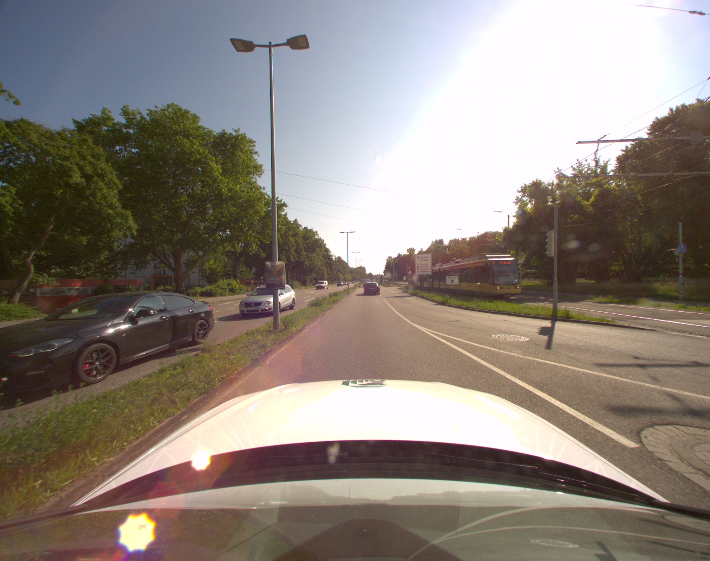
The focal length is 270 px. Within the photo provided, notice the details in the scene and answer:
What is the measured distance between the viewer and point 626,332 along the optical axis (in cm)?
724

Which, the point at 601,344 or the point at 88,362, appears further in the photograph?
the point at 601,344

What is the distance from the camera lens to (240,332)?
27.7ft

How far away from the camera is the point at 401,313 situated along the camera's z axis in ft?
41.5

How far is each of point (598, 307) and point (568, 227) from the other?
2157 cm

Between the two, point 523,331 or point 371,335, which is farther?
point 523,331

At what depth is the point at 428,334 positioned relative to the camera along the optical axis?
23.7ft

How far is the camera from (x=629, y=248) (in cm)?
3988

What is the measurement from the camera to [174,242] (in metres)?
26.6

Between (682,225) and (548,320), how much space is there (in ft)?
97.3

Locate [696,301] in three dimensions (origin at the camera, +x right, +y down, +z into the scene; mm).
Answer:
(18156, 1190, 14311)

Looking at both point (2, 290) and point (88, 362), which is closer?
point (88, 362)

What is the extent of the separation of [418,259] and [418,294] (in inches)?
228

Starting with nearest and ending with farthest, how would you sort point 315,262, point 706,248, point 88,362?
point 88,362 < point 706,248 < point 315,262

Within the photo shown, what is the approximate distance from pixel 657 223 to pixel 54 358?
4541cm

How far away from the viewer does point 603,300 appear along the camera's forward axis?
647 inches

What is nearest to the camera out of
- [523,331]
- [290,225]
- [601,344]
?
[601,344]

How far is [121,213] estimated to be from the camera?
1610 cm

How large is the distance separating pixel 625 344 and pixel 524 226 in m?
35.3

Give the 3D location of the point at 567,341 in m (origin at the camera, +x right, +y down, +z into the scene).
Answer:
(4.93, 1.48, 6.30)

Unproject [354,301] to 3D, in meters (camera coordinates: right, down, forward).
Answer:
(-0.39, 1.73, 20.38)

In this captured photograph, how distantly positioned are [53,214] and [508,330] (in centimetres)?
2340

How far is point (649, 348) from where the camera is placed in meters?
5.61
